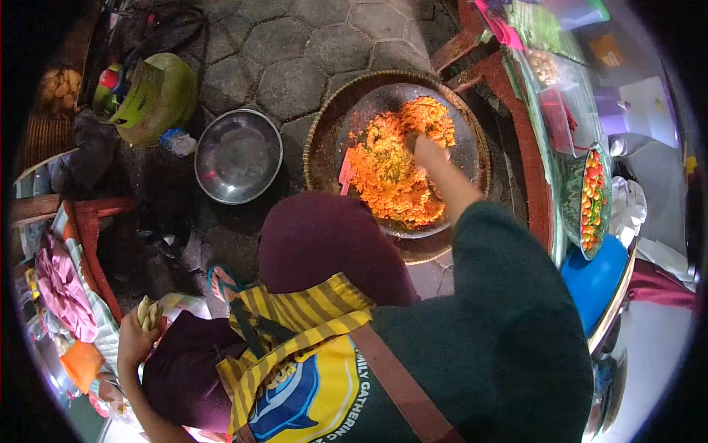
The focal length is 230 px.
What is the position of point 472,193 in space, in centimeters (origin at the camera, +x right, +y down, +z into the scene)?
(22.0, -5.9, 39.4)

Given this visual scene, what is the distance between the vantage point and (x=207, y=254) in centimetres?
56.3

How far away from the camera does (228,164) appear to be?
523 millimetres

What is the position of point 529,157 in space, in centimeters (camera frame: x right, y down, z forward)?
(40.6, -15.6, 40.3)

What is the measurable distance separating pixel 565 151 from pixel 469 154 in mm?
293

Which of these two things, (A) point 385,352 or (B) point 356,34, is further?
(B) point 356,34

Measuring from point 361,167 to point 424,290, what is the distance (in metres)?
0.48

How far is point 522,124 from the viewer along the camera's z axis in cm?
38.5

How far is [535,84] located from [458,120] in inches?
10.17

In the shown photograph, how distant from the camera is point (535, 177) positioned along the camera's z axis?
1.325ft

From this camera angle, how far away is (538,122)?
1.108ft

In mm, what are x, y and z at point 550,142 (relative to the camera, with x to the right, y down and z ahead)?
(432, -181, 343)

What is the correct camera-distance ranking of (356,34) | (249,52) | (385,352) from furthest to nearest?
(356,34), (249,52), (385,352)

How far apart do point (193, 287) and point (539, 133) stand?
104.0 centimetres

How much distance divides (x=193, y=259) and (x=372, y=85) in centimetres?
74.0

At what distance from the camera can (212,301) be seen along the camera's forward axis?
1.937ft

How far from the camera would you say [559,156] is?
1.188 feet

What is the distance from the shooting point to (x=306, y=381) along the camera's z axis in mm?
183

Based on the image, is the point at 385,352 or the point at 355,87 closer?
the point at 385,352

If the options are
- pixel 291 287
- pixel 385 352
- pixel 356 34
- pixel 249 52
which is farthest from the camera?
pixel 356 34

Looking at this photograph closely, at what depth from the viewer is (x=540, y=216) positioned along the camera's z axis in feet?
1.37

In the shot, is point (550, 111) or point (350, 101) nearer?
point (550, 111)

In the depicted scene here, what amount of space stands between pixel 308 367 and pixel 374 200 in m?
0.43
